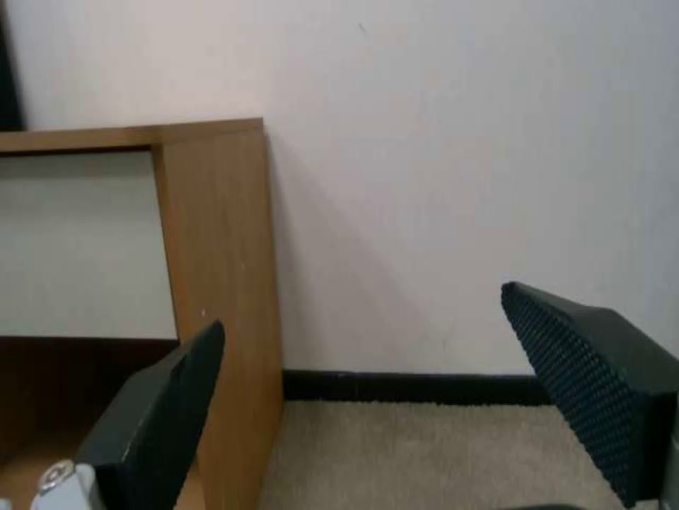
Check whether the distance from the camera to point <441, 329> exceeds 30 cm.
=> yes
Please identify which of point <460, 231> and point <83, 223> is nearest the camera. Answer in a sentence.
=> It's point <83, 223>.
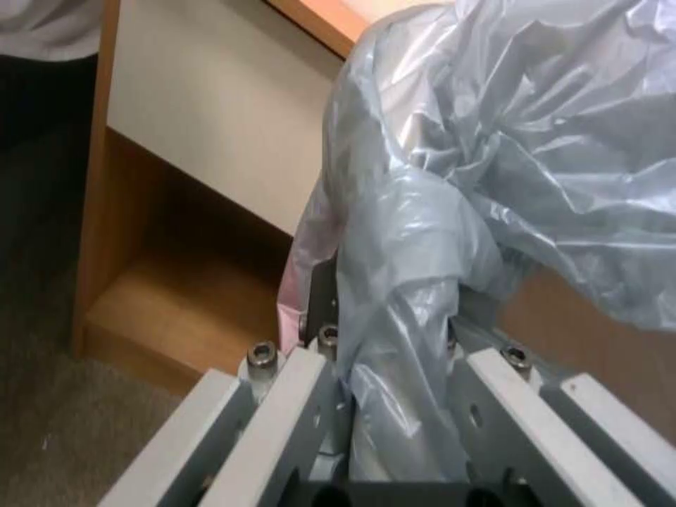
Check whether the distance from the camera to point <315, 96> exceeds 10 cm.
=> yes
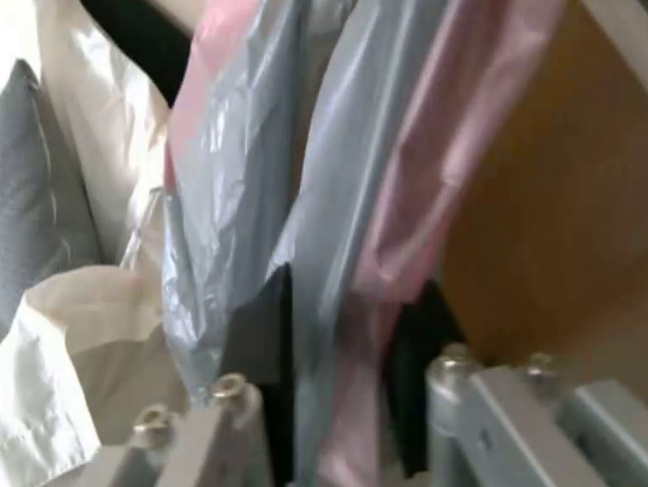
Check whether the distance from the camera to point <18, 418> exceeds 20 cm.
=> yes
